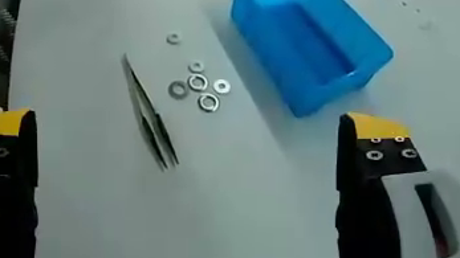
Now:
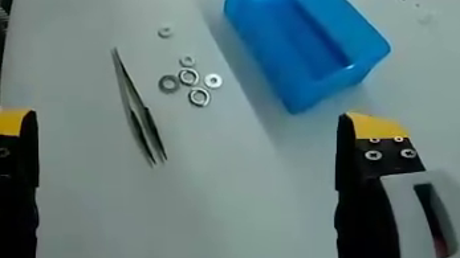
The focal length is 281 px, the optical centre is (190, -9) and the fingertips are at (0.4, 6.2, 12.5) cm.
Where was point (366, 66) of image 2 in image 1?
[369, 71]
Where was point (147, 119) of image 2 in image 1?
[158, 125]
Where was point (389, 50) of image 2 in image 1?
[391, 56]
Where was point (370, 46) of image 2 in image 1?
[373, 52]
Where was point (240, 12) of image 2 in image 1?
[247, 19]
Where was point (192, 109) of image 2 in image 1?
[202, 114]
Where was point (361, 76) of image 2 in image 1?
[364, 80]
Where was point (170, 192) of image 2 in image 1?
[176, 195]
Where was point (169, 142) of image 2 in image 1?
[179, 147]
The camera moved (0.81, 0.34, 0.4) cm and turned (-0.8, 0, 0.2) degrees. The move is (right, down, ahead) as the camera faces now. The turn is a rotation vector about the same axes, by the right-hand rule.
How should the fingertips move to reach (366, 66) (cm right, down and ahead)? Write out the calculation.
Match in image 1: (369, 71)
Lens distortion: too large to triangulate
Depth ≈ 21.1 cm
Right of the camera ≈ 15.9 cm
Down from the camera ≈ 6.8 cm
Offset = (right, down, depth) - fingertips = (15.9, 6.8, 21.1) - (0.4, 6.2, 12.5) = (15.5, 0.6, 8.6) cm
Between the fingers? no
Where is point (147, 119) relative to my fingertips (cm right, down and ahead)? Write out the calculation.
Match in image 1: (158, 125)
Lens distortion: too large to triangulate
Depth ≈ 21.2 cm
Right of the camera ≈ -3.6 cm
Down from the camera ≈ 10.5 cm
Offset = (right, down, depth) - fingertips = (-3.6, 10.5, 21.2) - (0.4, 6.2, 12.5) = (-4.0, 4.3, 8.7) cm
Between the fingers? no
